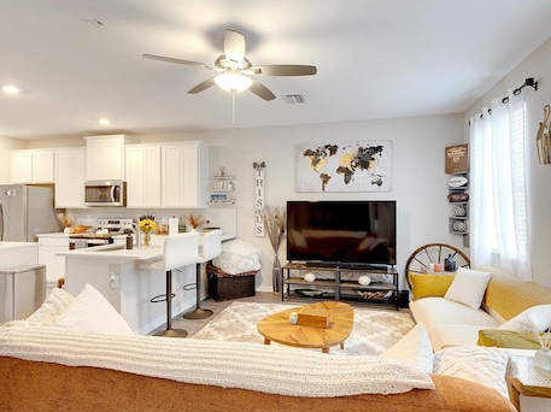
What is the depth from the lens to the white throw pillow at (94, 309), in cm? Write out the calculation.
Edge pixels: (80, 291), (131, 335)
True size across the line of sight ≈ 30.9 cm
Size in pixels = √((131 − 80)² + (335 − 291)²) = 67 px
Focal length ≈ 330 px
Distance = focal length × true size / size in pixels = 330 × 30.9 / 67 = 152.2 cm
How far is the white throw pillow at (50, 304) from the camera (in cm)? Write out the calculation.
Edge pixels: (62, 288), (32, 323)
True size across the line of sight ≈ 21.9 cm
Size in pixels = √((62 − 32)² + (323 − 288)²) = 46 px
Distance = focal length × true size / size in pixels = 330 × 21.9 / 46 = 157.1 cm
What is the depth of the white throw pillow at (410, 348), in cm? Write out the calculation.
Edge pixels: (379, 355), (433, 355)
True size across the line of sight ≈ 20.8 cm
Size in pixels = 433 − 379 = 54 px
Distance = focal length × true size / size in pixels = 330 × 20.8 / 54 = 127.1 cm
